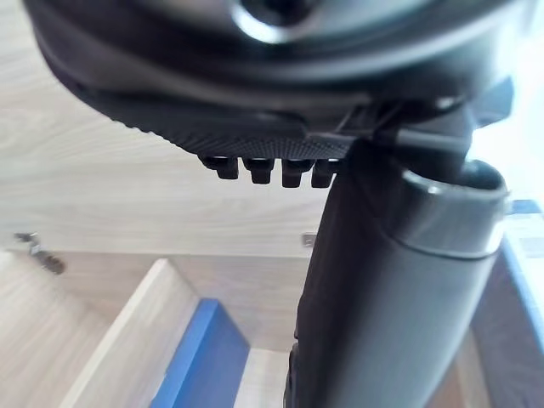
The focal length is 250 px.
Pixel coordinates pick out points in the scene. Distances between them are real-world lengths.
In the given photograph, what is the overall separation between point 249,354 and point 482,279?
0.67 m

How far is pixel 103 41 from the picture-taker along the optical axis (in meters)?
0.04

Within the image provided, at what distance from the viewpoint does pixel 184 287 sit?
1.481ft

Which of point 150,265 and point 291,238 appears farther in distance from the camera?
point 150,265

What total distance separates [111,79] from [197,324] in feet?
1.56

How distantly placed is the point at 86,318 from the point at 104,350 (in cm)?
43.3

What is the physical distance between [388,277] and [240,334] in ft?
1.94

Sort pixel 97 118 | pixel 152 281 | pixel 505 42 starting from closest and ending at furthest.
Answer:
pixel 505 42
pixel 97 118
pixel 152 281

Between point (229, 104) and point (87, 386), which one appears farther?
point (87, 386)

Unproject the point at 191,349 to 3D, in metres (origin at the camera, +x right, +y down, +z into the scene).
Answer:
(-0.151, 0.219, 0.425)

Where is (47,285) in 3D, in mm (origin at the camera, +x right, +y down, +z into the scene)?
(-533, 152, 575)

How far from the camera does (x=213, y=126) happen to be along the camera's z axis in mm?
54

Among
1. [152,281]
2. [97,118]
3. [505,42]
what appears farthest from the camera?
[152,281]

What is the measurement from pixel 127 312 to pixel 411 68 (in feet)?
1.39

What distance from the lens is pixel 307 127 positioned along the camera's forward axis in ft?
0.17

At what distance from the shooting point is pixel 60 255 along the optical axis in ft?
1.61

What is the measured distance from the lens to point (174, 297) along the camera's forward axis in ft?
1.41

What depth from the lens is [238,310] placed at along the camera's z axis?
49.0 centimetres

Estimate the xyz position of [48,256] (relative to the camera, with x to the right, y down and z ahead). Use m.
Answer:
(-0.463, 0.076, 0.501)

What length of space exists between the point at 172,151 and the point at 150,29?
270mm

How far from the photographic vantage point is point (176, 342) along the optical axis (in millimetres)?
434

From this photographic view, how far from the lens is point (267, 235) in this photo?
1.044 ft

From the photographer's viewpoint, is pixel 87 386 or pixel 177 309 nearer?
pixel 87 386
